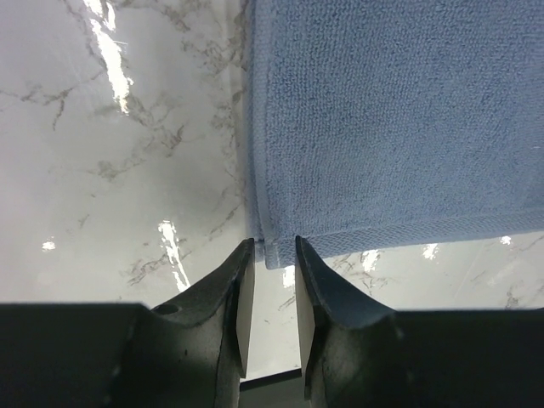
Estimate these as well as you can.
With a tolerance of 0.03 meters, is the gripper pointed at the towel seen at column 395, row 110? no
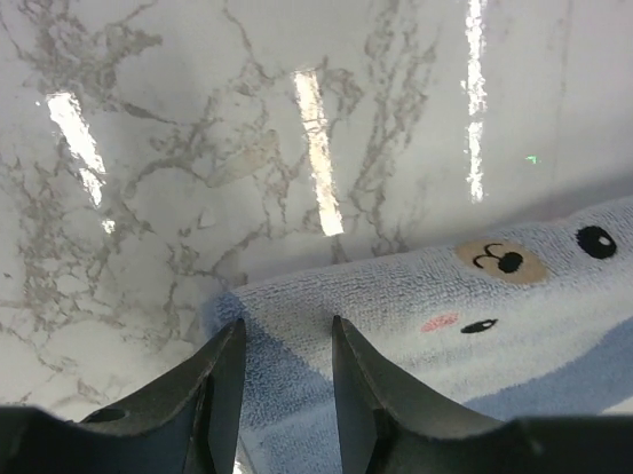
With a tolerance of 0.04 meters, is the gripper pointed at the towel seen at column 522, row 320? no
